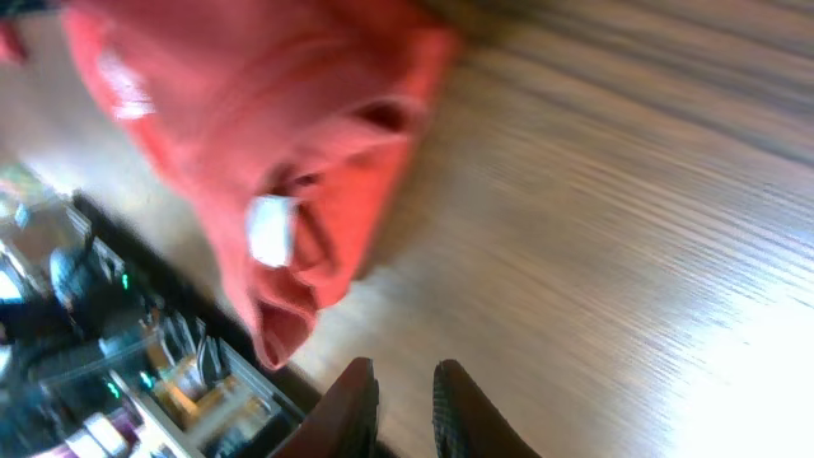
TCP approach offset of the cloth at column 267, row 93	61mm
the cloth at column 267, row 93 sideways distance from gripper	42mm left
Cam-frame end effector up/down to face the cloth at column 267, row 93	up
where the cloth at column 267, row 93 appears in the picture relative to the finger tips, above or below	above
